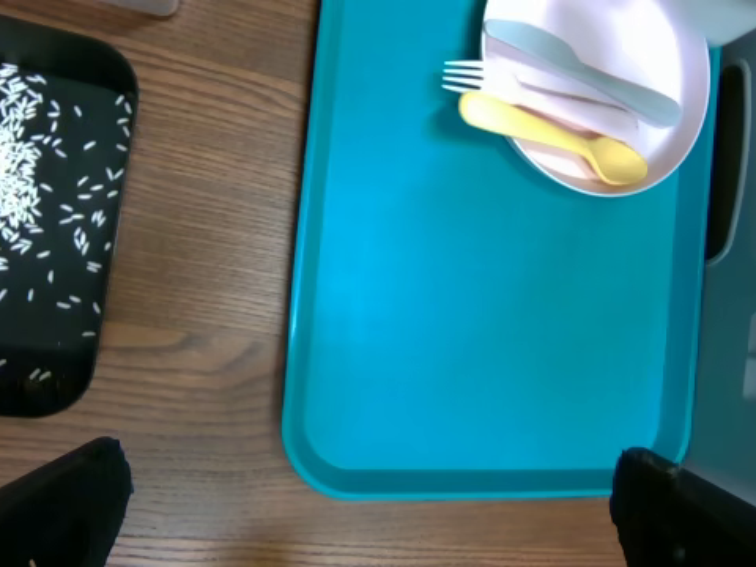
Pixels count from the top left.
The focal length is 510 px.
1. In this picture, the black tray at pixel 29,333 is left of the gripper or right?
left
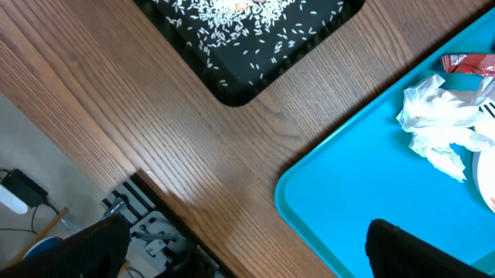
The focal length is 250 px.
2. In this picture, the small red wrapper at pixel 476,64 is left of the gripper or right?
right
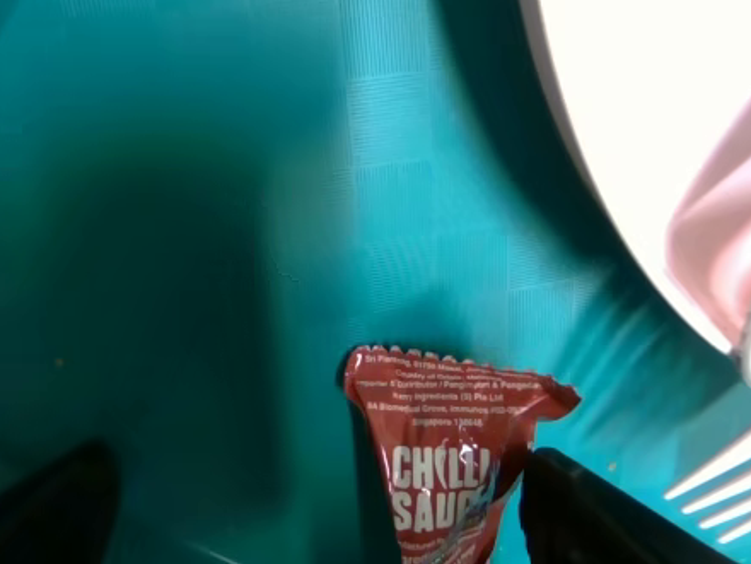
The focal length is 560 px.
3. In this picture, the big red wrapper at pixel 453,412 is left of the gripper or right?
right
